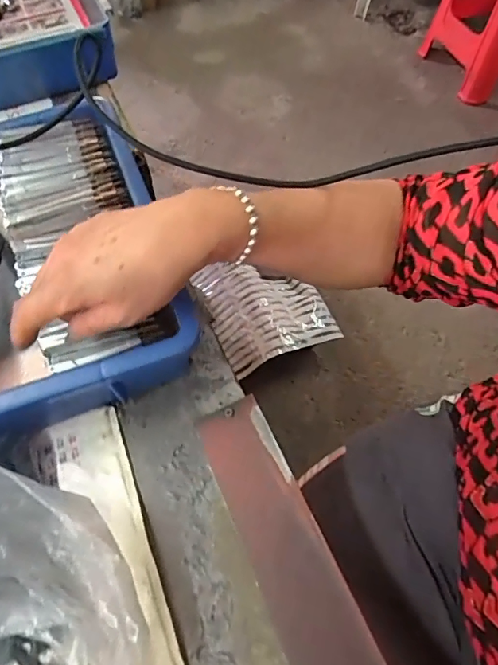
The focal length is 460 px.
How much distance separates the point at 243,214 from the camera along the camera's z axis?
0.273 metres

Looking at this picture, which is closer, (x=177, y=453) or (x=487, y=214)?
(x=487, y=214)

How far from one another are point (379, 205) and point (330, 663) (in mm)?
287

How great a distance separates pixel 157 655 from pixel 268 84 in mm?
1590

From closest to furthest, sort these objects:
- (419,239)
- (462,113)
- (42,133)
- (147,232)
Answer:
(147,232) → (419,239) → (42,133) → (462,113)

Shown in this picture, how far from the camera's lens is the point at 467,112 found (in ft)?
4.862

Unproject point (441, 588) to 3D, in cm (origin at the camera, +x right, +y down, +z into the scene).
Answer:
(14.1, 18.3, 37.4)

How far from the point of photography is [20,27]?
58.9 centimetres

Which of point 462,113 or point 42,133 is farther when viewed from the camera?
point 462,113

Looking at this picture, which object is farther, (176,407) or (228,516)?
(176,407)

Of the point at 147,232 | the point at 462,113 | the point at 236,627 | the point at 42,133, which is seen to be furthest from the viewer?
the point at 462,113

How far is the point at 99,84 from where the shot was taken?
1.745 ft

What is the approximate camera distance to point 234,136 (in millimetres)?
1303

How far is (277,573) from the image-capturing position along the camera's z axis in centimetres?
30.5

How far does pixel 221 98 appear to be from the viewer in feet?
5.083

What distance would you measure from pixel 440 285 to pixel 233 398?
0.177 metres

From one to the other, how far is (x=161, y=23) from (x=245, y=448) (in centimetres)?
186.5

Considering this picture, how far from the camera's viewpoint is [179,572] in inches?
12.22

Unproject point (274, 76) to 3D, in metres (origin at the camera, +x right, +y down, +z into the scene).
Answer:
(0.088, -0.886, 1.458)

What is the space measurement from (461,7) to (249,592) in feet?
6.012

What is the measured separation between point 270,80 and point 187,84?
1.003 feet

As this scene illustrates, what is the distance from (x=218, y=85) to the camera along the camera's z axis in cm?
151.5

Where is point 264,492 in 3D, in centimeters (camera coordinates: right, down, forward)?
(1.0, 10.3, 32.5)
